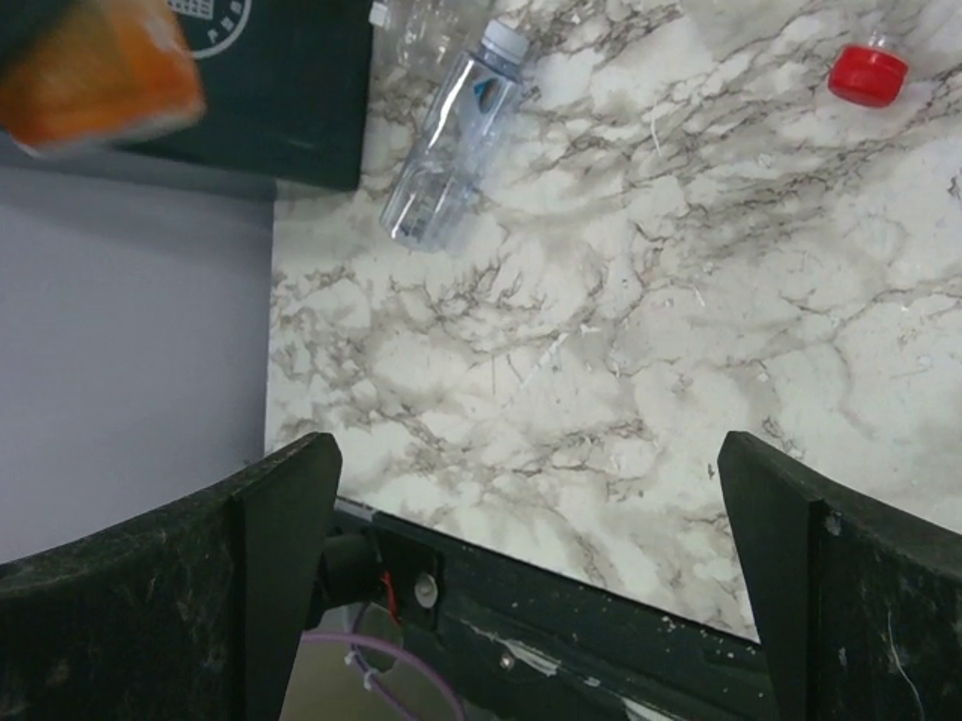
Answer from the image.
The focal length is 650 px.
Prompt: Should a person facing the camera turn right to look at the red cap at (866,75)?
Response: No.

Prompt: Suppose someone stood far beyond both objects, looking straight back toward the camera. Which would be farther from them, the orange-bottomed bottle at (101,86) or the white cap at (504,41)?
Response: The orange-bottomed bottle.

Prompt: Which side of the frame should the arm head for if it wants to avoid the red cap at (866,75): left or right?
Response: Left.

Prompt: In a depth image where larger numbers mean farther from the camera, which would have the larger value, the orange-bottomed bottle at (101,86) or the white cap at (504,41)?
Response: The white cap.

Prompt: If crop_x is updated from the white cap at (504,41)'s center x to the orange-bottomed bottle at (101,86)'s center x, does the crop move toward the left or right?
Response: Left.

